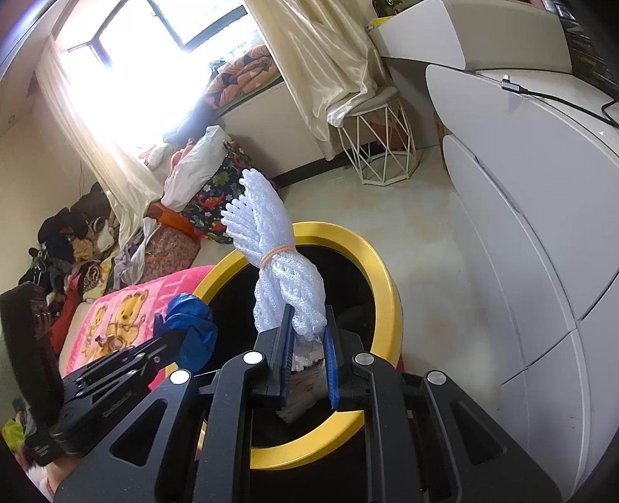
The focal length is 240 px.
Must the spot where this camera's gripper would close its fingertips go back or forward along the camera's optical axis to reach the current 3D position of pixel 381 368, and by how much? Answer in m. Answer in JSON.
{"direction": "back", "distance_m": 0.056}

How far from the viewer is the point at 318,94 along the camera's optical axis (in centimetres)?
98.4

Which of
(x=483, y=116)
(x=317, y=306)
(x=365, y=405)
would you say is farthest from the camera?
(x=483, y=116)

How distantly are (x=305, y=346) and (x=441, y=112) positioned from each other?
603mm

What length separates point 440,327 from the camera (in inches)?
22.92

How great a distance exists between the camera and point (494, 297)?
41.7cm

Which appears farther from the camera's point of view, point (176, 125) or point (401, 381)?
point (176, 125)

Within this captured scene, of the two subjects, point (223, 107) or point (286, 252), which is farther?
point (223, 107)

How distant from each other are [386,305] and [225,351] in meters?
0.240

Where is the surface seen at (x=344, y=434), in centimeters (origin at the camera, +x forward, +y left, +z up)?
(11.4, -2.3, -11.2)

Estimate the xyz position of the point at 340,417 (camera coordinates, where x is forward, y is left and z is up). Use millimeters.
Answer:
(123, -20, -103)

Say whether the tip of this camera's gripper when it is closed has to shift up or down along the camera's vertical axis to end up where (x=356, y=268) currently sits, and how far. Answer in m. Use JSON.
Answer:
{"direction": "up", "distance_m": 0.022}

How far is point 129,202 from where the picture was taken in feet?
4.575

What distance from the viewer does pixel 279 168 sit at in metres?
1.463

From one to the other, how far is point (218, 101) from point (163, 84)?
118.8 cm

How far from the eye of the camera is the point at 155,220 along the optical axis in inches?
55.39

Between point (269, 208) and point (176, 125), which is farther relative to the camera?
point (176, 125)

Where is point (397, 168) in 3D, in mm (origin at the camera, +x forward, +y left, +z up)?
(1101, -455, 436)

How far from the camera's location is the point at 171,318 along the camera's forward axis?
17.3 cm

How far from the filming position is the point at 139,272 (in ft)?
3.932

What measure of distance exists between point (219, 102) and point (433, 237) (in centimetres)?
134.2

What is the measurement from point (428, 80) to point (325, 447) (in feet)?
2.213

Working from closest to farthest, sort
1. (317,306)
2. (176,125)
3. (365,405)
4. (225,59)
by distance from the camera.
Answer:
1. (365,405)
2. (317,306)
3. (225,59)
4. (176,125)

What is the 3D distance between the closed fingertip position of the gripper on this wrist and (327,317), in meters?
0.029

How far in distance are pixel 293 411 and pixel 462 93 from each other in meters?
0.603

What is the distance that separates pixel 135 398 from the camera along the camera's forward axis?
0.089 m

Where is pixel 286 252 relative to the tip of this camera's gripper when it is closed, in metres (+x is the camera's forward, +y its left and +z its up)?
(0.014, 0.014, 0.037)
